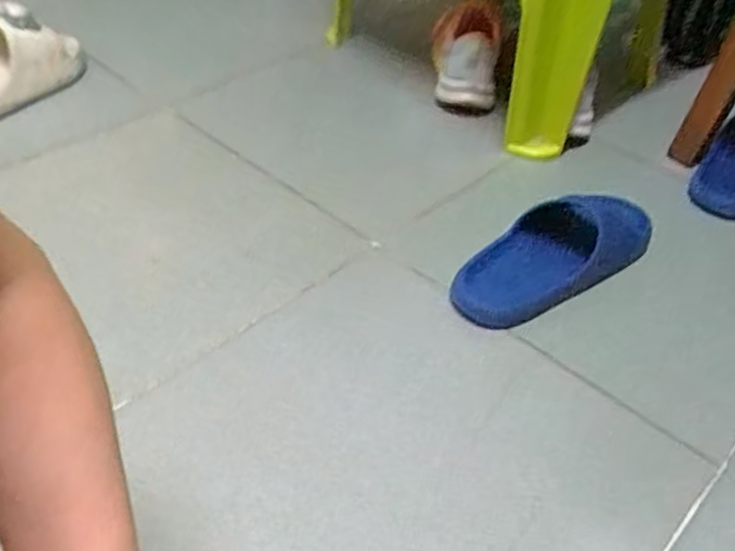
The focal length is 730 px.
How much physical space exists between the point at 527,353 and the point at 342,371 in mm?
185

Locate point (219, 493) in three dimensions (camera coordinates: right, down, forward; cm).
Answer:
(-11.8, 17.4, 58.0)

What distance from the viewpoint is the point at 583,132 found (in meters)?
1.017

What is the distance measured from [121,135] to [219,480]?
1.992ft

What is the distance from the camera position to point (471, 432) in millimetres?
653

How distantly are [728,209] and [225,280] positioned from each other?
25.51 inches

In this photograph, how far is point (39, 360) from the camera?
30.0cm

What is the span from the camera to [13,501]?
11.36 inches

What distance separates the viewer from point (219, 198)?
2.981 ft

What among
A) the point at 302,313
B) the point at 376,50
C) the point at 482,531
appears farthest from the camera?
the point at 376,50

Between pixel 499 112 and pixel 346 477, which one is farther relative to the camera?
pixel 499 112

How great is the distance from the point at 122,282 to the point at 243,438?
0.259 meters

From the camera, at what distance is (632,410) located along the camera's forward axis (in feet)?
2.207

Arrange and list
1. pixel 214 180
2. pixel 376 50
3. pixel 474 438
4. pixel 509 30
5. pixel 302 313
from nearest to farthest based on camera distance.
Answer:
pixel 474 438, pixel 302 313, pixel 214 180, pixel 509 30, pixel 376 50

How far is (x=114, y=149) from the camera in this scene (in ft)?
3.298

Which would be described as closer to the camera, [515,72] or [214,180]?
[214,180]

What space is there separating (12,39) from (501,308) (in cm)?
73.7

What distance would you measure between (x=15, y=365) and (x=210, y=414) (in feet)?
1.167

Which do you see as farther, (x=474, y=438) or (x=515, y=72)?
(x=515, y=72)

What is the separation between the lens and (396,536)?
0.566 metres

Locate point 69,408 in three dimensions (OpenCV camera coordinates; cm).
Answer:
(-12.3, 5.5, 30.0)

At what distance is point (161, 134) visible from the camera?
0.995 meters

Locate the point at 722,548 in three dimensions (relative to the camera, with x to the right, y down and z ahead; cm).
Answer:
(27.6, 21.2, 57.0)
